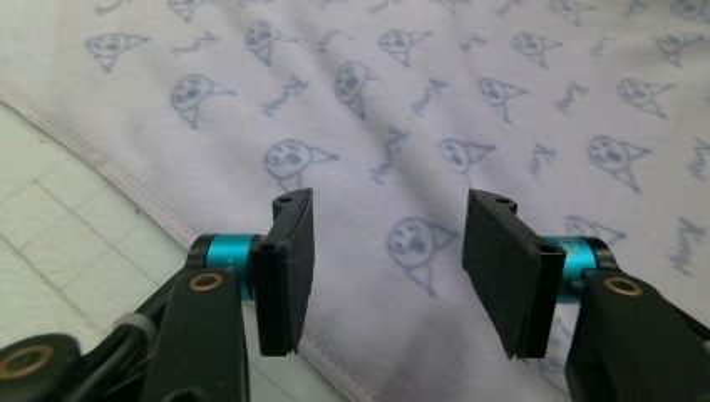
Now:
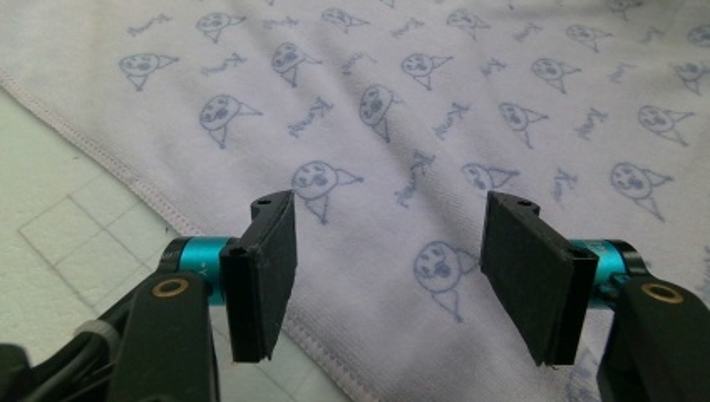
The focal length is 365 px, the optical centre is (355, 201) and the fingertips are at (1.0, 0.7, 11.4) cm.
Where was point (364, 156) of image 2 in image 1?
[339, 134]
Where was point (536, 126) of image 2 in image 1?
[515, 101]
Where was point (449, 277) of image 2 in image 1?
[423, 252]
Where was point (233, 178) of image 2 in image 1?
[205, 158]
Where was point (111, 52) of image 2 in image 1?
[78, 33]
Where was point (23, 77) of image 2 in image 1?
out of view
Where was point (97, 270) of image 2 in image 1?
[65, 254]
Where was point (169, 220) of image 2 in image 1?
[139, 202]
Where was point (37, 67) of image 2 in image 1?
[1, 49]
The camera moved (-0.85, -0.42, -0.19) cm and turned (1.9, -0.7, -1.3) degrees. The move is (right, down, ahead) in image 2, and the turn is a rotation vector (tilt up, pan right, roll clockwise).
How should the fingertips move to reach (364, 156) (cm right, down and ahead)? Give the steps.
In image 1: (339, 134)
Lens distortion: small
With the camera's turn undone = (339, 134) rotated by (-1.9, 0.7, 1.3) degrees = (345, 146)
Disparity in x = 345 - 364 = -19 px
Pixels from centre = 345 - 355 = -10 px
Depth = (focal length · move right - pixels from centre · move ahead) / disparity = (365 · (-0.85) - (-10) · (-0.19)) / (-19) = (-310.25 - 1.9) / (-19) = -312.15 / (-19) = 16.4 cm
Right of the camera = (x - centre x) · depth / focal length = (364 - 355) · 16.4 / 365 = 0.4 cm
Down from the camera = (y - centre y) · depth / focal length = (156 - 201) · 16.4 / 365 = -2.0 cm
Offset = (right, down, depth) - fingertips = (0.4, -2.0, 16.4) - (1.0, 0.7, 11.4) = (-0.6, -2.7, 5.0) cm
Between the fingers? no
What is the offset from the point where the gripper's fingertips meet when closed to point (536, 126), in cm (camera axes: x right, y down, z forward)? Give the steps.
In image 1: (515, 101)
Lens distortion: small
With the camera's turn undone = (515, 101) rotated by (-1.9, 0.7, 1.3) degrees = (521, 117)
Disparity in x = 521 - 536 = -15 px
Pixels from centre = 521 - 355 = 166 px
Depth = (focal length · move right - pixels from centre · move ahead) / disparity = (365 · (-0.85) - 166 · (-0.19)) / (-15) = (-310.25 - (-31.54)) / (-15) = -278.71 / (-15) = 18.6 cm
Right of the camera = (x - centre x) · depth / focal length = (536 - 355) · 18.6 / 365 = 9.2 cm
Down from the camera = (y - centre y) · depth / focal length = (126 - 201) · 18.6 / 365 = -3.8 cm
Offset = (right, down, depth) - fingertips = (9.2, -3.8, 18.6) - (1.0, 0.7, 11.4) = (8.2, -4.5, 7.2) cm
Between the fingers? no
